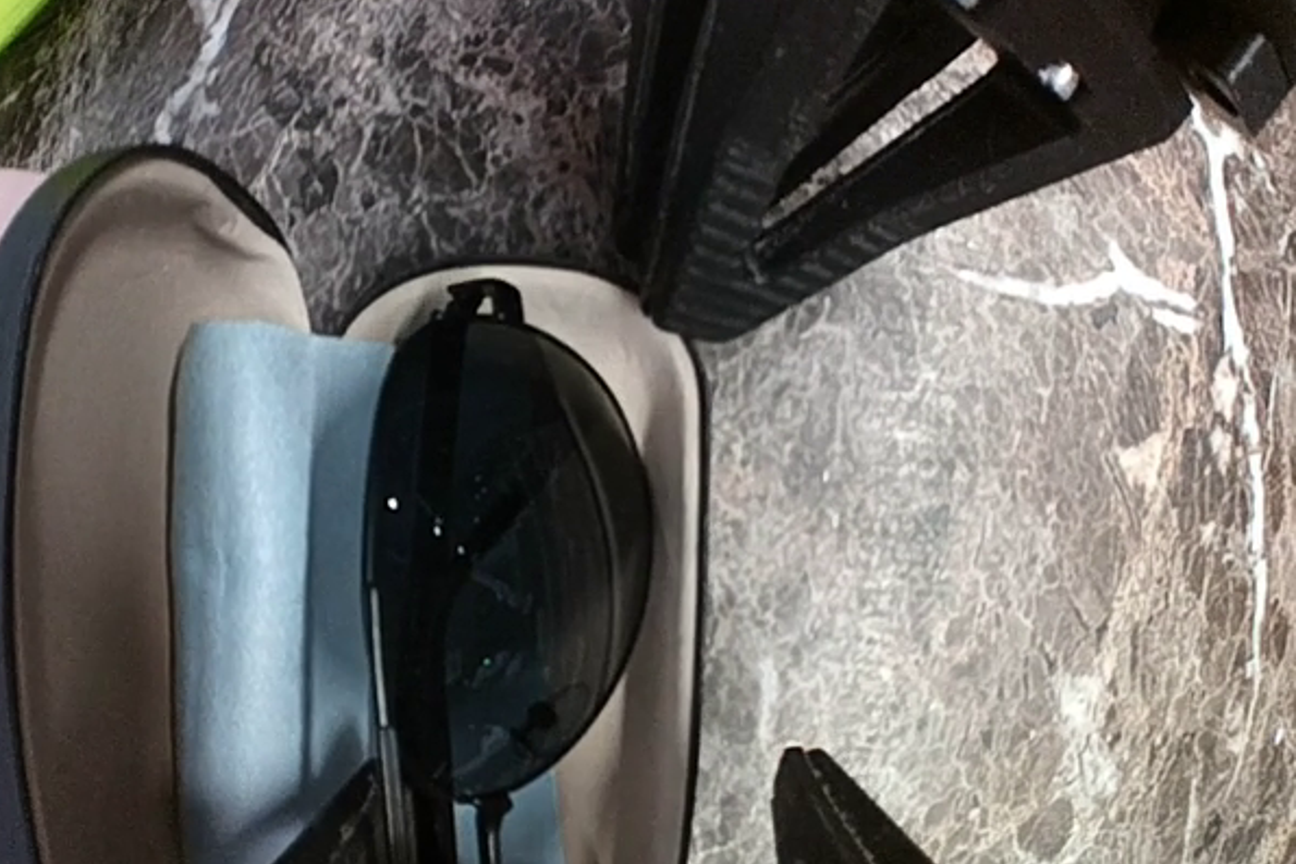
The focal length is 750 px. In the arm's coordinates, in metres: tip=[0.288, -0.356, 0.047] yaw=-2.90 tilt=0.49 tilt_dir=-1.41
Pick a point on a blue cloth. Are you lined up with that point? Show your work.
Blue cloth: at (277, 403)
Where the gripper would land: (592, 742)
Offset right in the image ≈ -0.037 m
Offset up in the image ≈ 0.053 m
Image right, in the arm's axes = (cos(yaw), sin(yaw)) = (cos(-2.90), sin(-2.90)) = (-0.971, -0.239)
Image up, in the arm's axes = (-sin(yaw), cos(yaw)) = (0.239, -0.971)
Move = offset right · image right + offset up · image up = -0.037 · (-0.971, -0.239) + 0.053 · (0.239, -0.971) = (0.049, -0.043) m
New position = tip + move = (0.288, -0.356) + (0.049, -0.043) = (0.337, -0.399) m
Length of the move = √(0.049² + (-0.043)²) = 0.065 m
Lined up (within 0.02 m)? 0.065 ≥ 0.02, so no
